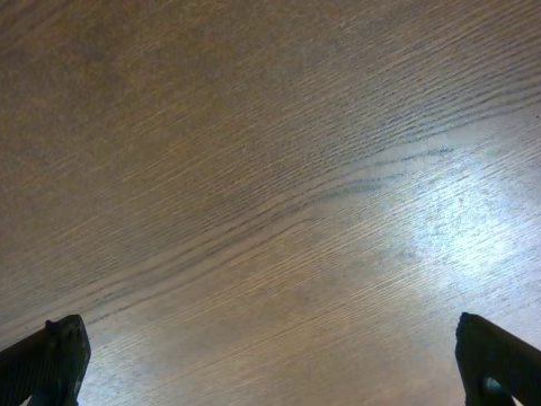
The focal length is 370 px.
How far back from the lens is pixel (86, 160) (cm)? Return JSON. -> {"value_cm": 21.4}
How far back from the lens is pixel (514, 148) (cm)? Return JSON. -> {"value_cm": 23.5}
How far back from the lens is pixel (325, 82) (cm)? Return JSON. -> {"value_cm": 21.0}
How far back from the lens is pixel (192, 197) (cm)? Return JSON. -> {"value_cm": 22.8}
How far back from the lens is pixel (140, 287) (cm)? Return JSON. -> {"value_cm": 24.9}
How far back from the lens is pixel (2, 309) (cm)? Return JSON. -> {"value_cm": 24.6}
